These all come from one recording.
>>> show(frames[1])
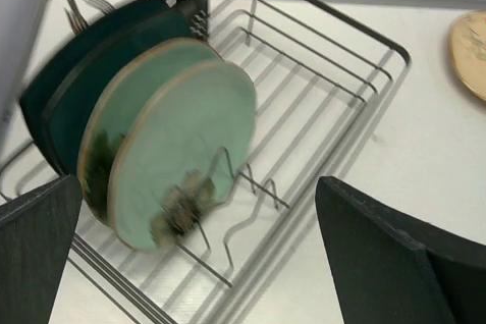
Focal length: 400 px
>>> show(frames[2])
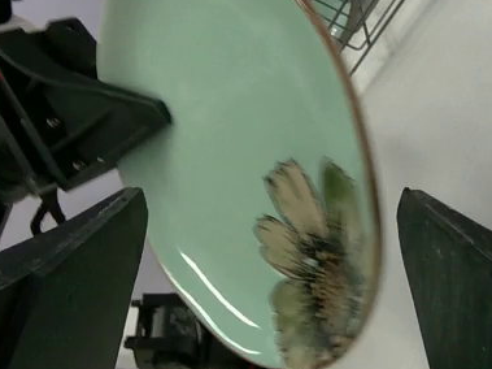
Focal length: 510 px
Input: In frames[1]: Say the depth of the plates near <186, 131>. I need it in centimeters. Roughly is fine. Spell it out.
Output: Thirty-six centimetres
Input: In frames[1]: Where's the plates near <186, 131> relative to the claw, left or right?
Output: Left
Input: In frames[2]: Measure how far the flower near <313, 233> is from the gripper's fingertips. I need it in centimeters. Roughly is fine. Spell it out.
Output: Five centimetres
